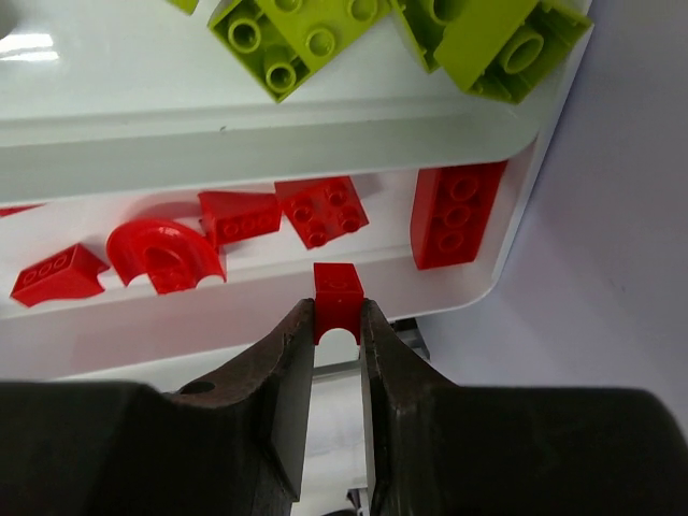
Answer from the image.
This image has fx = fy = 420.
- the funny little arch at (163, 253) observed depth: 18.4 centimetres
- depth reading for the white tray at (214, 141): 15.8 centimetres
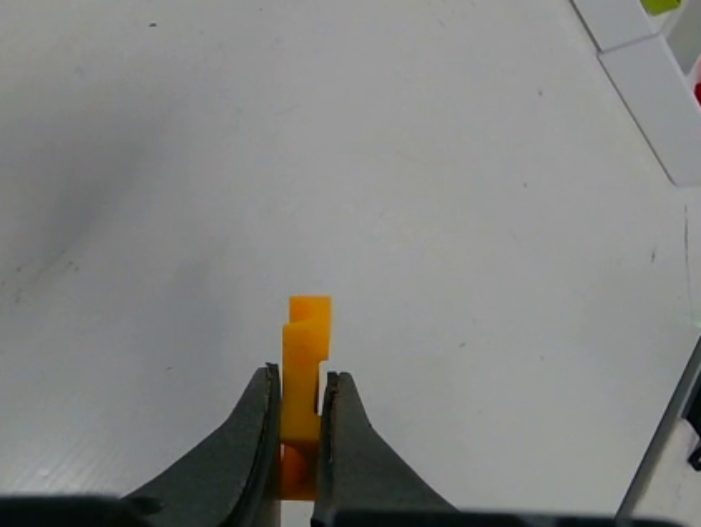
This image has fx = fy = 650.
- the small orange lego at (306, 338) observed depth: 13.4 centimetres
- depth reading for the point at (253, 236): 29.2 centimetres
